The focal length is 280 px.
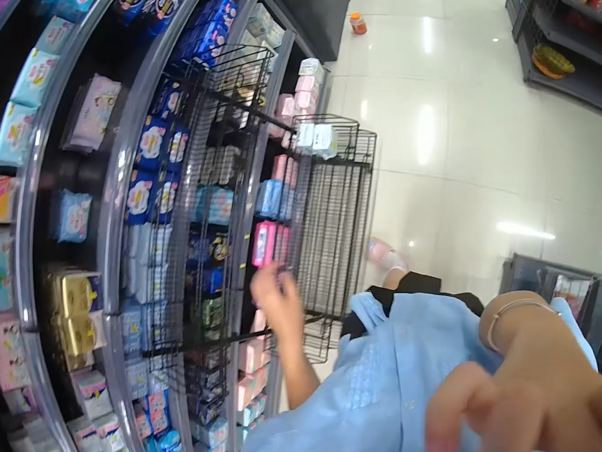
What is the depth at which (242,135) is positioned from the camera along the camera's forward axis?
98.7cm

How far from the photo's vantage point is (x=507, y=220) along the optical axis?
107.4cm

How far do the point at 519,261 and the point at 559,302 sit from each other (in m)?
0.994

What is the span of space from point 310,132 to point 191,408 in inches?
48.64

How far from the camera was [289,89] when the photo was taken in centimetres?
126.8

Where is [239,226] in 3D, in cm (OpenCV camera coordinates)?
(-23.9, -0.2, 104.3)

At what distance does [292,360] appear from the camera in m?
0.408

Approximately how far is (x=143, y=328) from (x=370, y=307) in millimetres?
627

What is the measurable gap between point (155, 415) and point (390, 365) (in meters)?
0.872

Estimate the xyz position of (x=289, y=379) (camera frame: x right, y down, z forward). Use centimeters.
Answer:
(-2.4, 24.9, 39.8)

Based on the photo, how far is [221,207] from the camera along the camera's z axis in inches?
38.59

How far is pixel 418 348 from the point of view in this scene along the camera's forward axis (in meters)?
0.267

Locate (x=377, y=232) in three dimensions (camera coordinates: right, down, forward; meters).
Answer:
(0.379, 0.029, 1.327)

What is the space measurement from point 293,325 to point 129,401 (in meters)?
0.568

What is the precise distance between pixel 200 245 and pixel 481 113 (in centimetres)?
135.3

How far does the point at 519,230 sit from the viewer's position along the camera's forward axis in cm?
106.2

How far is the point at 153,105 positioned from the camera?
0.723 m

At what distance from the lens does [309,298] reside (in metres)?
1.226
